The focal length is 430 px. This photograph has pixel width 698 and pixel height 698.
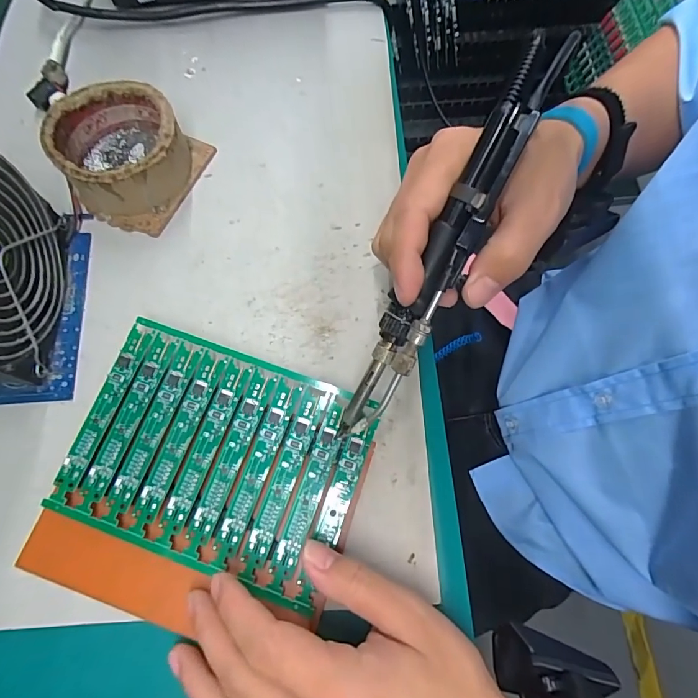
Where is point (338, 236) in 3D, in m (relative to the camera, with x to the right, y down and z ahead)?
(-0.008, -0.082, 0.310)

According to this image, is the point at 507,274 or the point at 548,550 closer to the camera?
the point at 507,274

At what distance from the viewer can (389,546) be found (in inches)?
9.86

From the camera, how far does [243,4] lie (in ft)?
1.20

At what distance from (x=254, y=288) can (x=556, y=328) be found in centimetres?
25.7

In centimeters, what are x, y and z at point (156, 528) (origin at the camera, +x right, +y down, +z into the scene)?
(-10.9, 10.1, 24.1)

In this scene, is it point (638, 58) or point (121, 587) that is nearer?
point (121, 587)

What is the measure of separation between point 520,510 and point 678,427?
0.19 m

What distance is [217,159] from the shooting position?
329mm

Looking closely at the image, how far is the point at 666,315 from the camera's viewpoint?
286mm

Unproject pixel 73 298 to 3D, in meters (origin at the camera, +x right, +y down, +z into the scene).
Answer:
(-0.188, -0.035, 0.292)

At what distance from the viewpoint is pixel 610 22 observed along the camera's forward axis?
0.59 metres

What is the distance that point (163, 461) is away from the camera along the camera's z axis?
9.89 inches

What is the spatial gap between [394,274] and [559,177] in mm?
103

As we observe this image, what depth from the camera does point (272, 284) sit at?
0.30 m

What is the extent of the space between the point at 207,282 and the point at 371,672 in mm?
243

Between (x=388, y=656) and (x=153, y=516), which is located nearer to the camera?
(x=388, y=656)

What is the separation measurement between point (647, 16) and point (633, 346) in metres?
0.56

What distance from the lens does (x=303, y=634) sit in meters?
0.19

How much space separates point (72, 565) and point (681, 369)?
0.39 m

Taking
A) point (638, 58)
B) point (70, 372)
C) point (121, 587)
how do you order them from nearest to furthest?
point (121, 587), point (70, 372), point (638, 58)

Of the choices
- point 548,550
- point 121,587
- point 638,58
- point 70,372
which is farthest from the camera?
point 548,550

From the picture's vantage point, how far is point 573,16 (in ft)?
2.41
